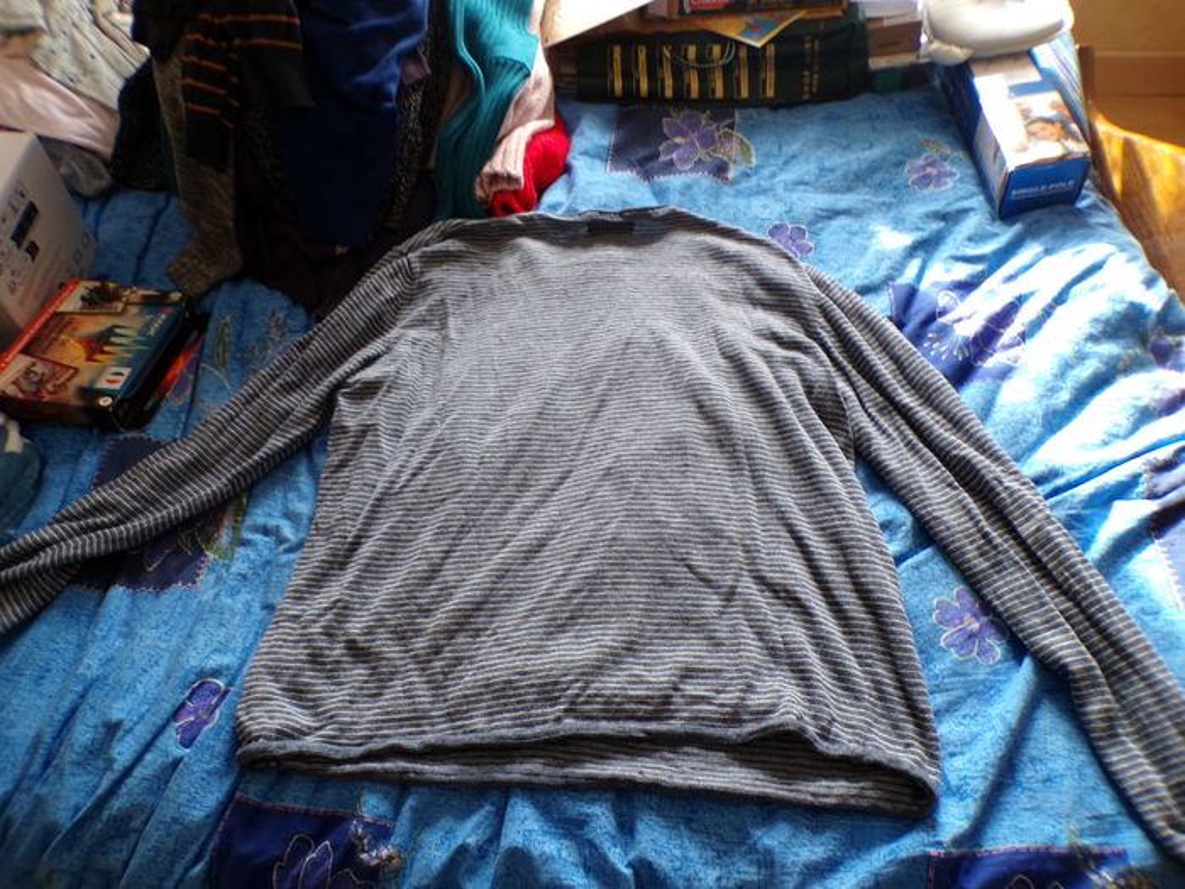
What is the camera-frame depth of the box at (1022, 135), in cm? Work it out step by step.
Edges: (990, 59), (1052, 205)
Physical size parallel to the image plane ≈ 20.1 cm
Apparent size = √((1052 - 990)² + (205 - 59)²) = 159 px
Focal length ≈ 820 px
Distance = focal length · physical size / apparent size = 820 · 20.1 / 159 = 103.7 cm
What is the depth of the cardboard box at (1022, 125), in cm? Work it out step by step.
Edges: (990, 58), (1054, 205)
Physical size parallel to the image plane ≈ 20.1 cm
Apparent size = √((1054 - 990)² + (205 - 58)²) = 160 px
Distance = focal length · physical size / apparent size = 820 · 20.1 / 160 = 103.0 cm
